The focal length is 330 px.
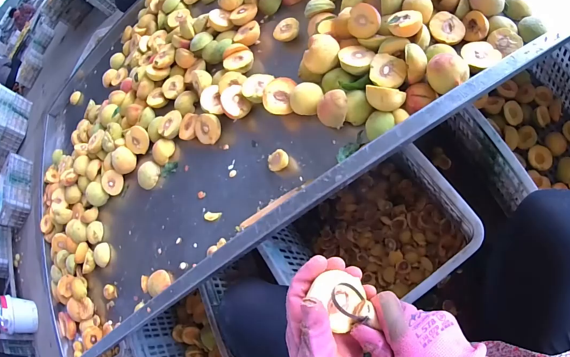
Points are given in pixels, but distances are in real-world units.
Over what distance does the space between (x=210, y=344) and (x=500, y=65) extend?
0.93 metres

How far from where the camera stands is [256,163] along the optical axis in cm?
56.6

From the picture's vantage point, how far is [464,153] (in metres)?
0.74

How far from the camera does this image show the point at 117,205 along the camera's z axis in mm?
755

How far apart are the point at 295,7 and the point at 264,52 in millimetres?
120

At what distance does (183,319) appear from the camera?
94.5 cm

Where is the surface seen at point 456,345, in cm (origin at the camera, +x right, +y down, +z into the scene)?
(15.5, 15.8, 25.1)

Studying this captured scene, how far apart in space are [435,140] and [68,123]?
4.315 feet

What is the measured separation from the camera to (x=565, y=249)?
24.3 centimetres

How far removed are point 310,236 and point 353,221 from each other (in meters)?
0.14

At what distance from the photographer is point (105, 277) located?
0.72 m

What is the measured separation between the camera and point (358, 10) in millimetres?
488

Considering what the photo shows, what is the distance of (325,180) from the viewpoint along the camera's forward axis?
44.2 cm

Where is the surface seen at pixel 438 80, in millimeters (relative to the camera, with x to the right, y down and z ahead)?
(212, -145, 422)

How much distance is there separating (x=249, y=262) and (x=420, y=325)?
741 millimetres

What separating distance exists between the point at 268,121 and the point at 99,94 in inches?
31.91

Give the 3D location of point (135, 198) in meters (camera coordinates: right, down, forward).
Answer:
(-0.352, 0.040, 0.720)

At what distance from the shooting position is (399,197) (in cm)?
74.7
